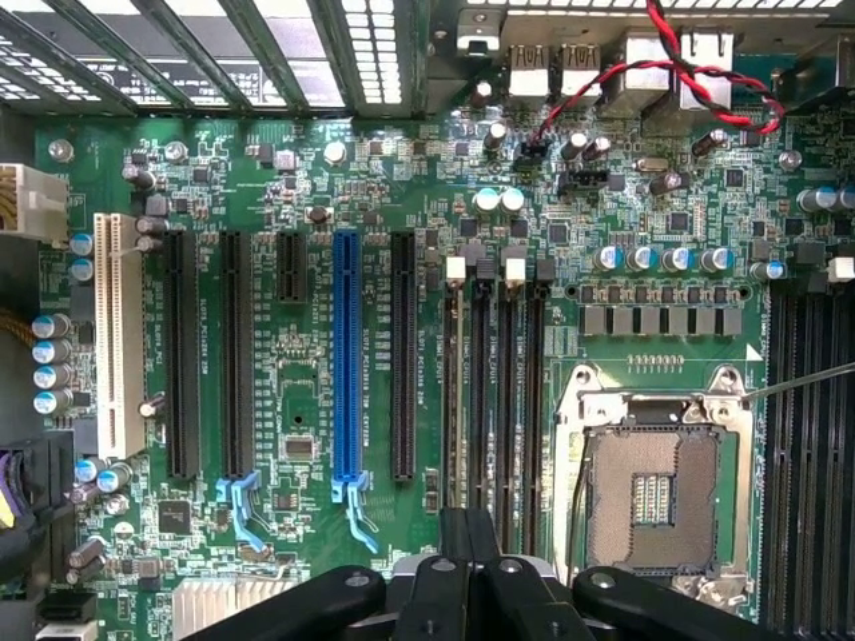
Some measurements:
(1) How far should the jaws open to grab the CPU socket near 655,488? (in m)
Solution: Approximately 0.050 meters
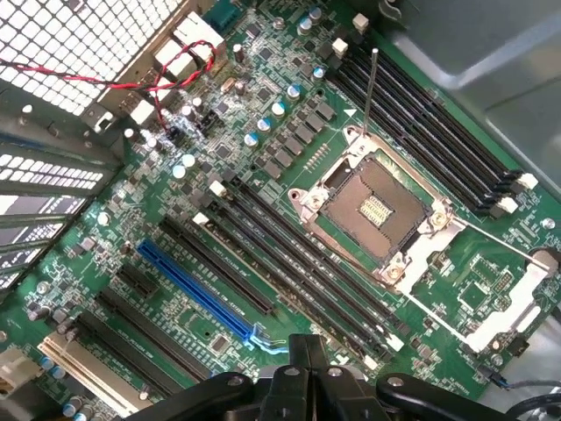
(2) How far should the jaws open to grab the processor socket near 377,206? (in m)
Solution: Approximately 0.059 meters
